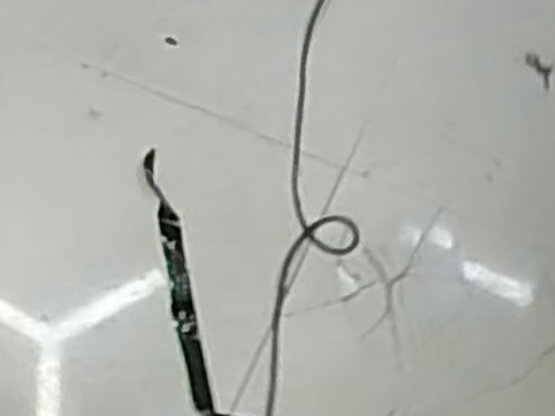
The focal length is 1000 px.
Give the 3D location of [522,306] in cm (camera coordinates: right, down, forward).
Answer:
(32.0, 13.0, 134.8)

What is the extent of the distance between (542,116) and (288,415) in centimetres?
58.9

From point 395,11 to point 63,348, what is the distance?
724 millimetres

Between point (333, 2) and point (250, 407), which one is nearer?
point (250, 407)

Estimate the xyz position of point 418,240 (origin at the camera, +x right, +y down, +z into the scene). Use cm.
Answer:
(19.0, 4.5, 137.3)

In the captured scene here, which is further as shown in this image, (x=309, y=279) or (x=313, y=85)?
(x=313, y=85)

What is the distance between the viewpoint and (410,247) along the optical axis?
4.497 feet

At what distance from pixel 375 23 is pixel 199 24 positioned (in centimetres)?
27.0

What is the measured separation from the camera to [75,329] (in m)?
1.301

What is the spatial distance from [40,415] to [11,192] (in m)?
0.322

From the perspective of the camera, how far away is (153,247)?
1.355m

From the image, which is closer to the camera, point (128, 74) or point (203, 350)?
point (203, 350)

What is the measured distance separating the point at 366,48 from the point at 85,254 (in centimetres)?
52.4

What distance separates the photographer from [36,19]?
149.2 centimetres

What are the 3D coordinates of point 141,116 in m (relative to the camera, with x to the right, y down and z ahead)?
(-0.196, -0.133, 1.430)

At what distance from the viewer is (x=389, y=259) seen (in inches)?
53.81

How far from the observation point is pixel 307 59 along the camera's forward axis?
149.6 cm

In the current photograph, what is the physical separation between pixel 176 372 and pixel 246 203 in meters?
0.260

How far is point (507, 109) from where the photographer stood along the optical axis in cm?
149.0

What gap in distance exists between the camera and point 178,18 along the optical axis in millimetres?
1506

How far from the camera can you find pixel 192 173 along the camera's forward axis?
1.397 meters
